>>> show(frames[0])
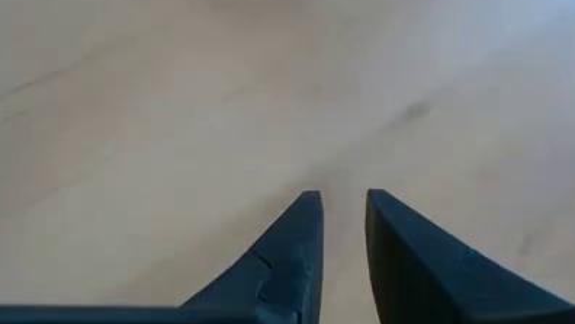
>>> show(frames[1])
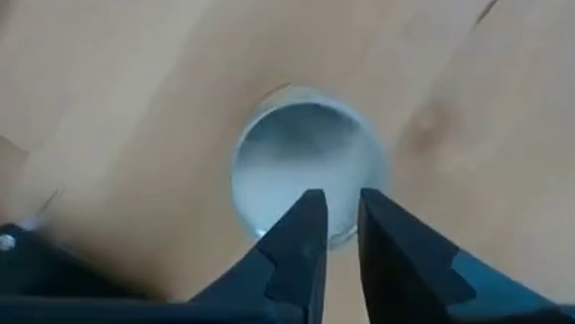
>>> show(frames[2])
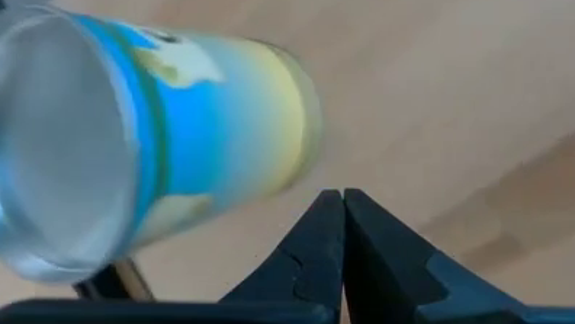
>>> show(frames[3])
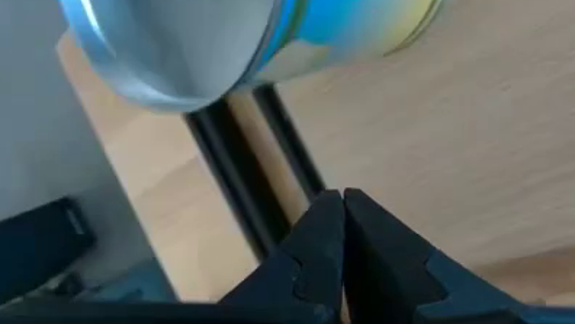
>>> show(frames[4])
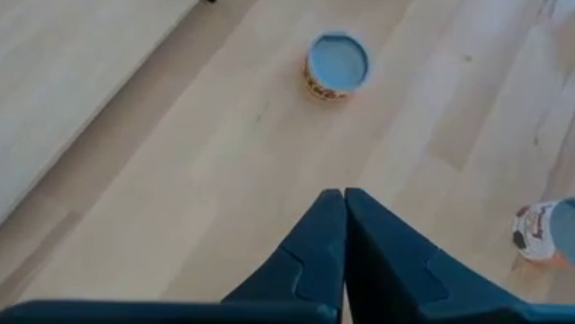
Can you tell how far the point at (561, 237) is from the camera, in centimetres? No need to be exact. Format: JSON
{"answer_cm": 45}
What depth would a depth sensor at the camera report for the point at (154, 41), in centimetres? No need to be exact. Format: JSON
{"answer_cm": 41}
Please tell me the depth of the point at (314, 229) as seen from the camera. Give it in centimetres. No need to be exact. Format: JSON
{"answer_cm": 8}
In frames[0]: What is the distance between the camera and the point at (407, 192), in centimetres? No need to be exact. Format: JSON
{"answer_cm": 23}
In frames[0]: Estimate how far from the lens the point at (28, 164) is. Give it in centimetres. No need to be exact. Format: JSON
{"answer_cm": 20}
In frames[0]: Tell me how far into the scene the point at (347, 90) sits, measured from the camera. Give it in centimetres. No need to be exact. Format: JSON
{"answer_cm": 24}
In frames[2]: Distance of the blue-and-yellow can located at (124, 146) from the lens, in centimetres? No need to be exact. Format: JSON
{"answer_cm": 12}
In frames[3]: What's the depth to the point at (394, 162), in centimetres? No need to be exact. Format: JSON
{"answer_cm": 18}
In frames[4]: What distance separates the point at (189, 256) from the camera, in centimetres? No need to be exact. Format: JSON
{"answer_cm": 43}
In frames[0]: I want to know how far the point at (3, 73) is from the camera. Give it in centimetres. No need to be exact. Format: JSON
{"answer_cm": 20}
